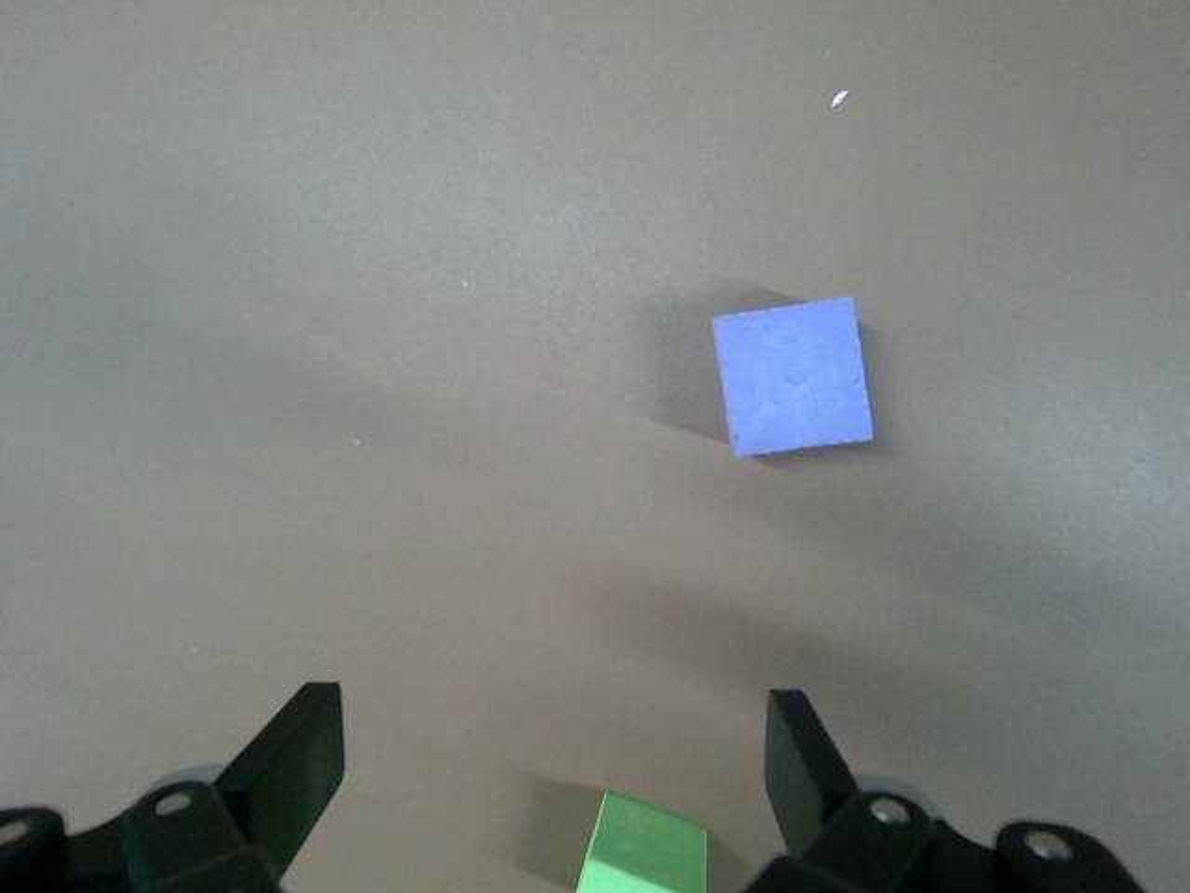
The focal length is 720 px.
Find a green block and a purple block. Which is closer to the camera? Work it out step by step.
Green block: at (646, 851), depth ≈ 37.1 cm
Purple block: at (791, 361), depth ≈ 30.8 cm
Compare the depths: 30.8 < 37.1
Closer: purple block
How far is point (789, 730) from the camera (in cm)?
13.1
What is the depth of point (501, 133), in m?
0.37
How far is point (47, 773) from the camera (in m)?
0.46
